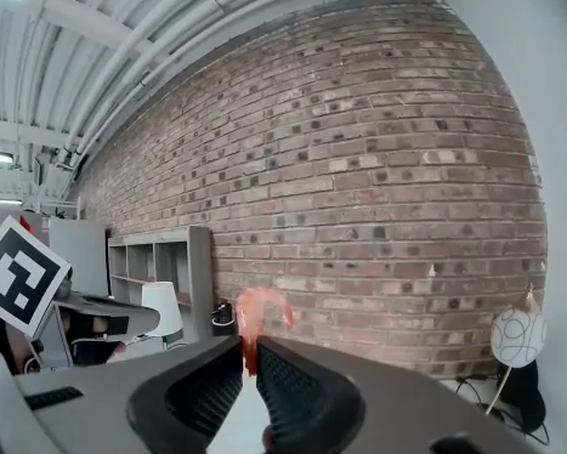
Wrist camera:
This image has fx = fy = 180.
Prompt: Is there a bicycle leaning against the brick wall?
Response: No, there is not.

Prompt: Need depth of the brick wall seen at 402,182 from the camera. [centimeters]
Response: 56.1 cm.

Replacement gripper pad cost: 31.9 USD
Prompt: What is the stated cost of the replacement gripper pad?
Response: 31.9 USD

Prompt: Tell me the distance between the brick wall seen at 402,182 and the point at 238,216. [centimeters]
Response: 61.1 cm.

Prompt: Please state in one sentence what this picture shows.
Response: The picture shows a dark gripper holding a pinkish-orange, curved object in an indoor space with a large brick wall.

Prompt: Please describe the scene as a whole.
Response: A dark gripper in the foreground holds a curved, pinkish-orange object, with a tall brick wall behind it. To the left are a grey shelving unit, a white lamp-like object and a black-and-white square marker, beneath a white ceiling with exposed pipes. To the right, a round white object with dark looping lines stands near some black cables.

